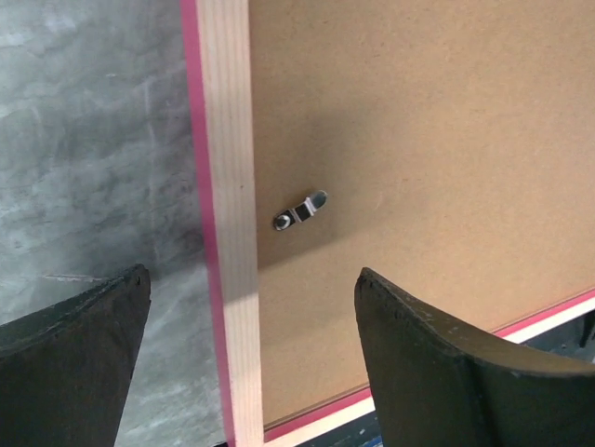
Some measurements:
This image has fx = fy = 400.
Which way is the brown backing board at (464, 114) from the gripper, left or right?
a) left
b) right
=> b
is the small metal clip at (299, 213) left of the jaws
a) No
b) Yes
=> a
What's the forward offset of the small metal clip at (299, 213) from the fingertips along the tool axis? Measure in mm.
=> 25 millimetres
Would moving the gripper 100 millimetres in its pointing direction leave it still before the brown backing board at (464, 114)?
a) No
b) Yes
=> a
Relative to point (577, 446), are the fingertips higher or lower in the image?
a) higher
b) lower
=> a
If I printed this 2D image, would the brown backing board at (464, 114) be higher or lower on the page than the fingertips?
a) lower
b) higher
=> b
